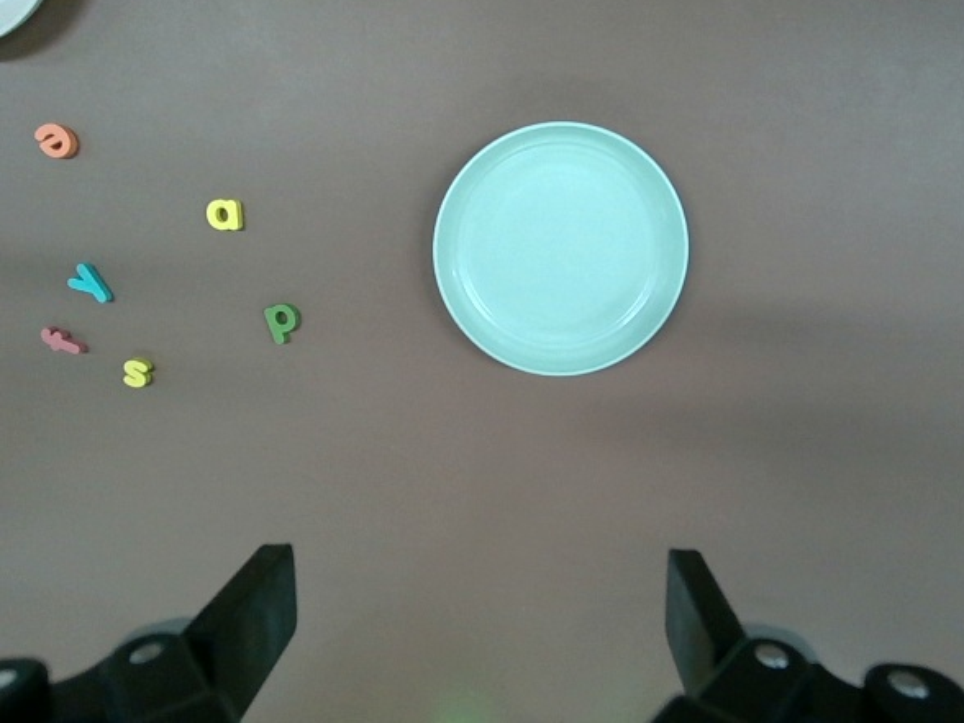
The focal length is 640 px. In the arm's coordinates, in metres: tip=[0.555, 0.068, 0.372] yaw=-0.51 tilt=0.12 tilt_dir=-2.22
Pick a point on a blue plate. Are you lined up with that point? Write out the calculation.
Blue plate: pixel (563, 235)
Spot straight below the gripper: (518, 299)
Offset right in the picture ~ 0.037 m
Offset up in the picture ~ 0.053 m
Picture right, in the arm's axes = (cos(yaw), sin(yaw)) = (cos(-0.51), sin(-0.51)) = (0.873, -0.488)
Picture up, in the arm's axes = (-sin(yaw), cos(yaw)) = (0.488, 0.873)
Move = offset right * picture right + offset up * picture up = 0.037 * (0.873, -0.488) + 0.053 * (0.488, 0.873) = (0.058, 0.028) m
Goal = tip + move = (0.555, 0.068) + (0.058, 0.028) = (0.613, 0.096) m
Distance to move = sqrt(0.058**2 + 0.028**2) = 0.064 m
Lined up (within 0.02 m)? 0.064 >= 0.02, so no
